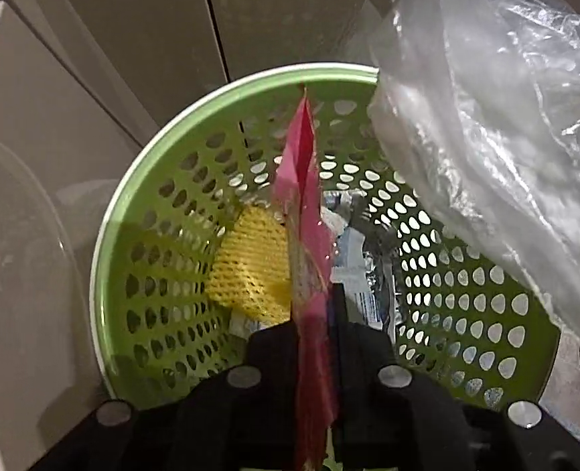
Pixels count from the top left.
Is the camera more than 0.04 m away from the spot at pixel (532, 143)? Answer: Yes
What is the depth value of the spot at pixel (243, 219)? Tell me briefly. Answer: Somewhere near 0.376 m.
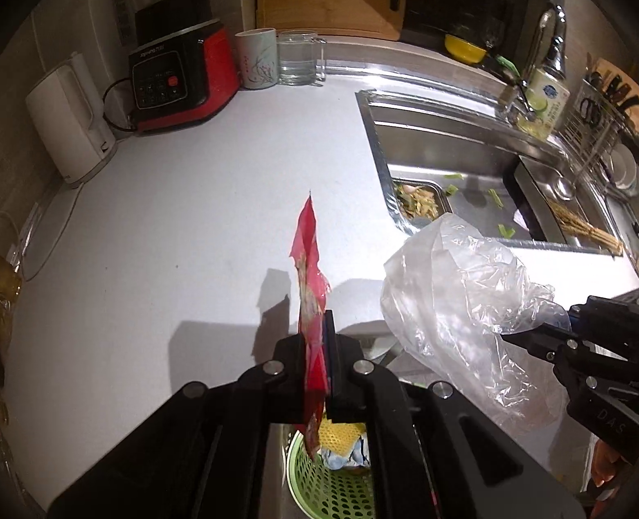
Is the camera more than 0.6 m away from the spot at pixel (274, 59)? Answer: No
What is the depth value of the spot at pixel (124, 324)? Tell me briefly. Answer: Somewhere near 0.196 m.
